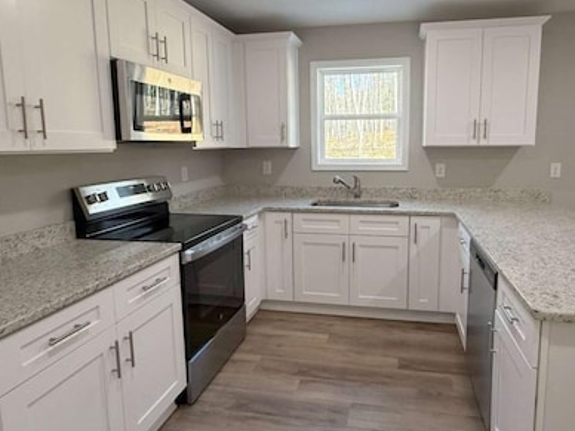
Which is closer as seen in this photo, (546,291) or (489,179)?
(546,291)

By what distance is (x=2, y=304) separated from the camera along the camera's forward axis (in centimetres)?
135

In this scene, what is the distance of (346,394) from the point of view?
2.19m

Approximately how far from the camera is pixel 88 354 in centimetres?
152

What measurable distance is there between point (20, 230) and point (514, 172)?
11.1 ft

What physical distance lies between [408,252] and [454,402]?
3.59ft

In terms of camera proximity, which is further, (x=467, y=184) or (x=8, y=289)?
(x=467, y=184)

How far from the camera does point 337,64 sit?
3.33 m

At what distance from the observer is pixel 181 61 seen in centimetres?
251

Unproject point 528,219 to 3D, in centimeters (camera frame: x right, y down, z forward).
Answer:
(160, 3, 235)

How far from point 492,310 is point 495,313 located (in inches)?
1.4

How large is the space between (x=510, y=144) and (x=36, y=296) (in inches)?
119

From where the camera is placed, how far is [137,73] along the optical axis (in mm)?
2004

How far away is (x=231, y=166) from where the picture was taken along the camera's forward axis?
377cm

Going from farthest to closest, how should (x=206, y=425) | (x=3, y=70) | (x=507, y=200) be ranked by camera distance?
(x=507, y=200) → (x=206, y=425) → (x=3, y=70)

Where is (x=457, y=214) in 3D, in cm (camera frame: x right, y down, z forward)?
(123, -2, 259)

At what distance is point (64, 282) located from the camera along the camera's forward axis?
1.52m

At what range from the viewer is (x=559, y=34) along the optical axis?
273 cm

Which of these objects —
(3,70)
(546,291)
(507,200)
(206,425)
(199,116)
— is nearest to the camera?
(546,291)

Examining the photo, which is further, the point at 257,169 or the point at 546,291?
the point at 257,169

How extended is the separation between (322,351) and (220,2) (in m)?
2.65

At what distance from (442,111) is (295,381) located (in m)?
2.23

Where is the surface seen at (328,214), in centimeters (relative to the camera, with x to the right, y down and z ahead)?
(34, -2, 300)
